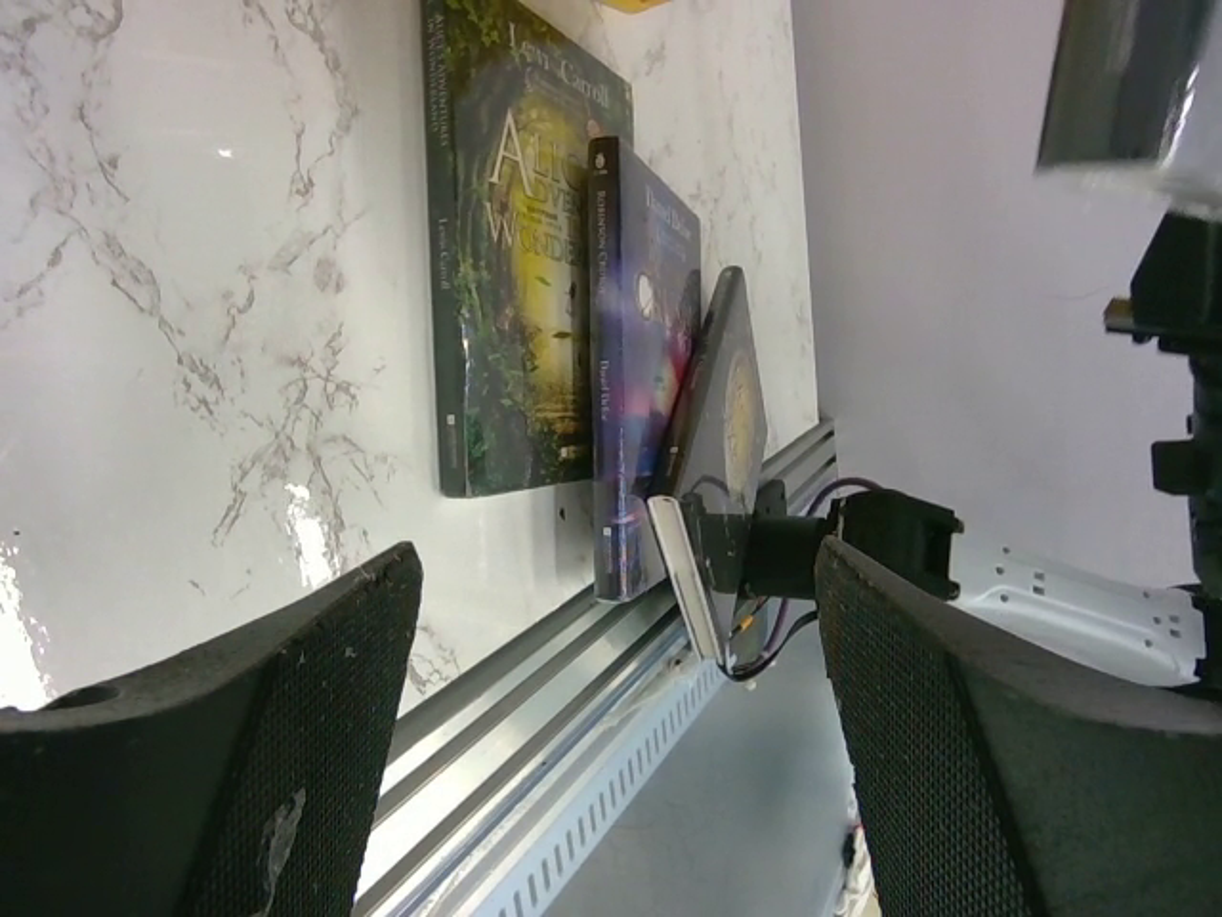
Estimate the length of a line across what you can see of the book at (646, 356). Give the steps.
Physical span ≈ 21.1 cm
Edges: (643, 164), (650, 584)
Span in pixels = √((650 - 643)² + (584 - 164)²) = 420 px
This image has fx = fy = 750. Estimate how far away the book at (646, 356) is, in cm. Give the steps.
Distance = focal length × physical span / span in pixels = 750 × 21.1 / 420 = 37.7 cm
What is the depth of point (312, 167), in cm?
25.5
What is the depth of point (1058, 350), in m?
0.706
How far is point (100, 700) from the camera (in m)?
0.075
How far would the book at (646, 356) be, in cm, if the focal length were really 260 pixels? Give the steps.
Distance = focal length × physical span / span in pixels = 260 × 21.1 / 420 = 13.1 cm
